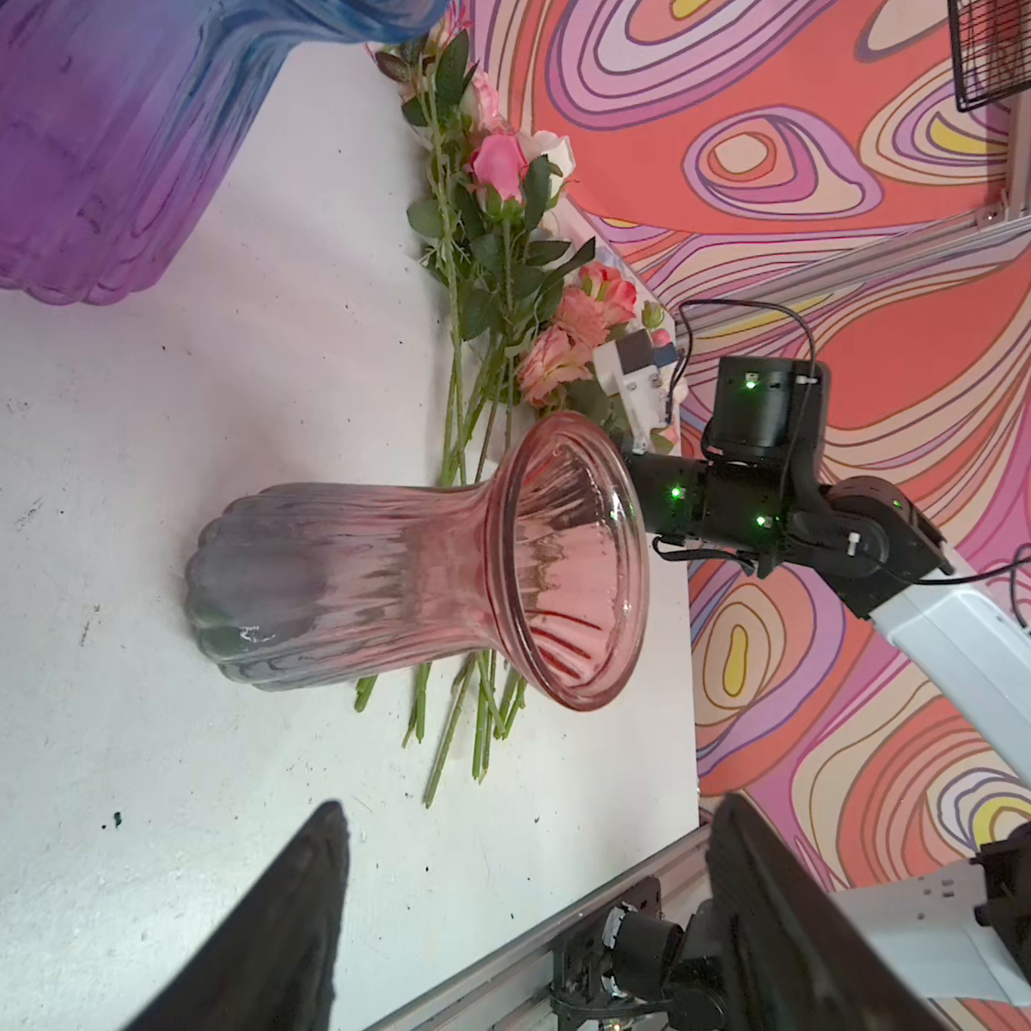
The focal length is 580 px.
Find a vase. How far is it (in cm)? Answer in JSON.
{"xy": [345, 582], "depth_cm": 23.9}
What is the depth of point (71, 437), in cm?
26.6
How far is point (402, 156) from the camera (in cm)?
46.8
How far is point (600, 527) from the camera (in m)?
0.24
